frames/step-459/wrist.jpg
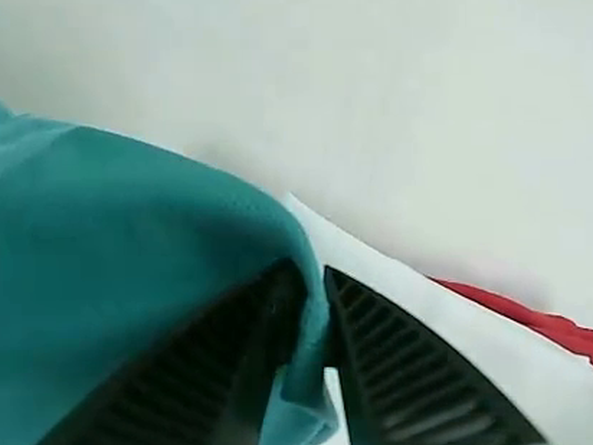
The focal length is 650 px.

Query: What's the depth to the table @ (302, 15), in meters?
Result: 0.268 meters.
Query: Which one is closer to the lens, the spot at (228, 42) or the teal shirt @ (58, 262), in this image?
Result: Pretty sure it's the teal shirt @ (58, 262).
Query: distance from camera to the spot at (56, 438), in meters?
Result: That's 0.089 meters.
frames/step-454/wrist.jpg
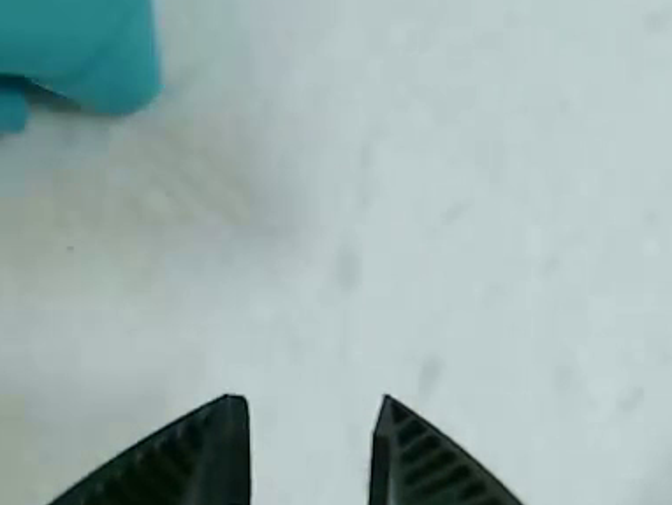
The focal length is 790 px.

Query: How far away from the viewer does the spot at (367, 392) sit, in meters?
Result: Looks like 0.169 meters.
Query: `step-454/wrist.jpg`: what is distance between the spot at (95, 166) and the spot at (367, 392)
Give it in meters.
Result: I get 0.074 meters.
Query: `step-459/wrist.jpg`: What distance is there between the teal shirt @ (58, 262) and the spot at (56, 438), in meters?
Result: Best guess: 0.072 meters.
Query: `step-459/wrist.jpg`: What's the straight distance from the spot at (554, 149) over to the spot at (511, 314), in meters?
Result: Roughly 0.089 meters in a straight line.
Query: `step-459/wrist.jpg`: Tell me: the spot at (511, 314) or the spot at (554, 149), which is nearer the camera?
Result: Looks like the spot at (511, 314).
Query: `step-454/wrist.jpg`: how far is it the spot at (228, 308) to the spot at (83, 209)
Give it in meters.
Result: It's about 0.036 meters.
